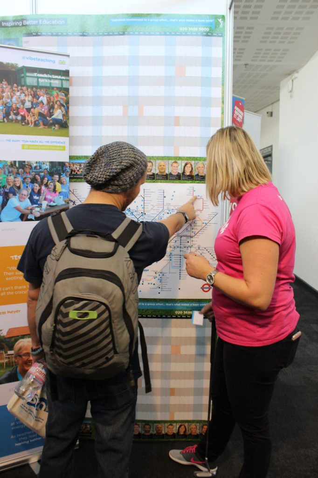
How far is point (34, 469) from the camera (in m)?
1.66
